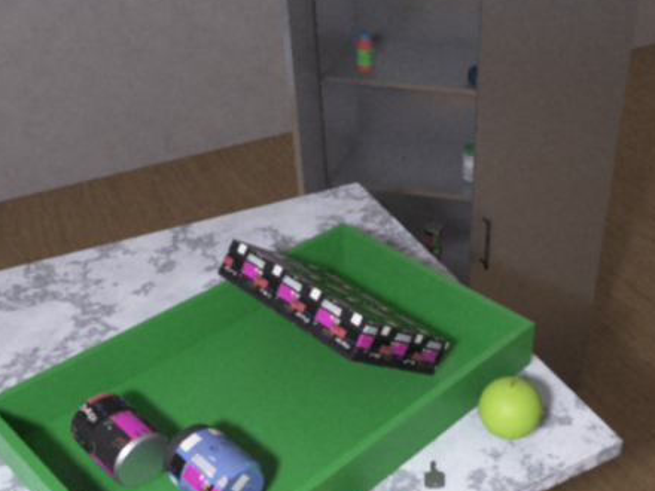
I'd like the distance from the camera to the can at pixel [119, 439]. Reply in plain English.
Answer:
Along the camera's viewing axis, the can at pixel [119, 439] is 984 mm out.
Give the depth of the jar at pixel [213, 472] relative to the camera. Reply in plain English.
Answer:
The depth of the jar at pixel [213, 472] is 925 mm.
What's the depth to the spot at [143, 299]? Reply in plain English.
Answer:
The spot at [143, 299] has a depth from the camera of 1349 mm.
